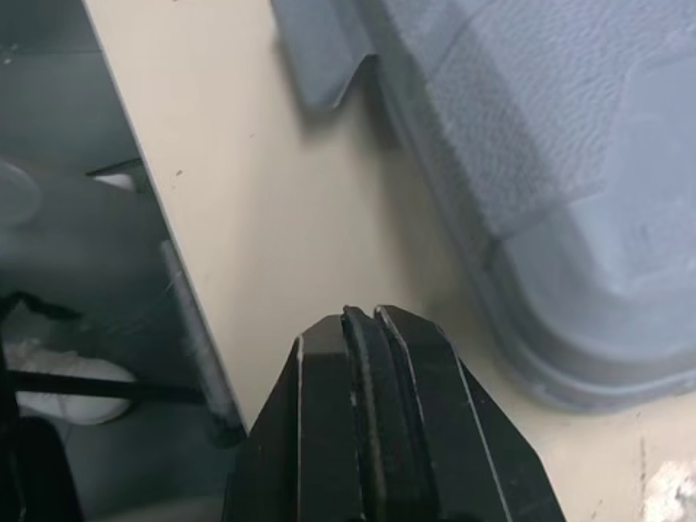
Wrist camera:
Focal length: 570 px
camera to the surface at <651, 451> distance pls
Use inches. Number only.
4.1
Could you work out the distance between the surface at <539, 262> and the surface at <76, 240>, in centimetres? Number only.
33.8
